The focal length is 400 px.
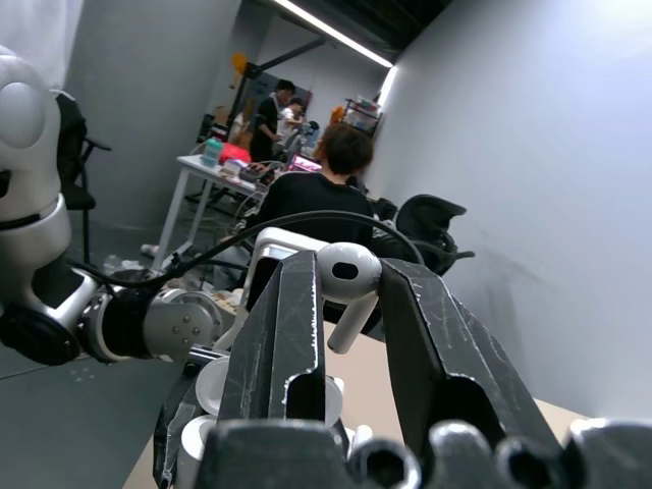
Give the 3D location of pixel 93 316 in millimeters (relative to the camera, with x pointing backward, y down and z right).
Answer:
(-311, 57, -177)

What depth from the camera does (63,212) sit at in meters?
0.285

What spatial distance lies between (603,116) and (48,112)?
132.1 cm

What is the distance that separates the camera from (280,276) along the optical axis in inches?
3.33

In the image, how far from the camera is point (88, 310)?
0.316 meters

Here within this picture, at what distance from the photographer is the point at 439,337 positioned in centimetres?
6.5

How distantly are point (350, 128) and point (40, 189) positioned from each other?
3.858 feet

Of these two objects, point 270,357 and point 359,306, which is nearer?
point 270,357

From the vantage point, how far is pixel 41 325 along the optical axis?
297 millimetres

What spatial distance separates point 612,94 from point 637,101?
108 mm

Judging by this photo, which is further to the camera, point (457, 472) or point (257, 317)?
point (257, 317)

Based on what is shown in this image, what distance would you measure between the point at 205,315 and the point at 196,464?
168mm

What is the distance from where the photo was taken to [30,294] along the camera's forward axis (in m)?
0.289

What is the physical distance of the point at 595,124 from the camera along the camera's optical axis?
44.51 inches

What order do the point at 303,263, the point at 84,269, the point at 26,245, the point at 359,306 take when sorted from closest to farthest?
the point at 303,263 < the point at 359,306 < the point at 26,245 < the point at 84,269

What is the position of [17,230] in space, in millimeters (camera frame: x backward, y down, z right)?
(-254, -8, -193)

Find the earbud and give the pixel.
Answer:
[346, 284]

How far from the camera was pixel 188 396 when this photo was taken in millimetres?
158
